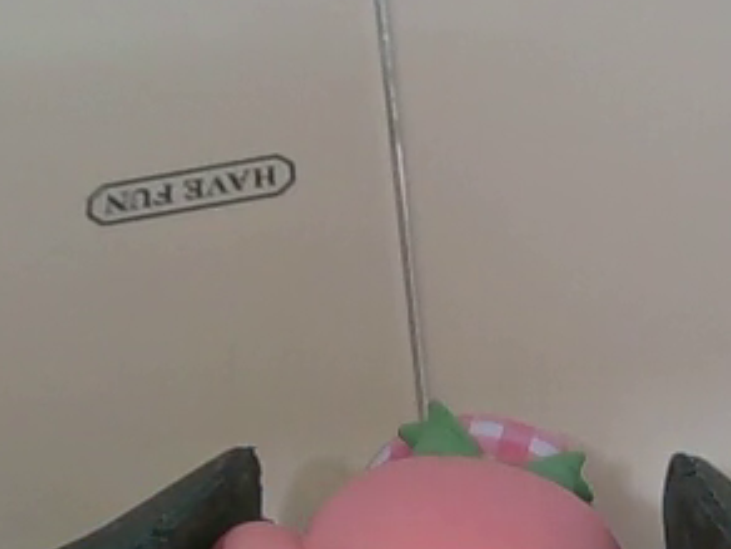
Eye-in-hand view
How far back from the lens is the spot at pixel (151, 156) in metres? Reply in plain English.
=> The spot at pixel (151, 156) sits about 0.212 m away.
how far away is the spot at pixel (499, 246) from the camera in this shot
I need it in metres. Reply in plain English.
=> Close to 0.188 m.
How far does the spot at pixel (121, 282) lie from the point of view of this shot in metres? Reply in plain English.
=> I'd estimate 0.198 m.
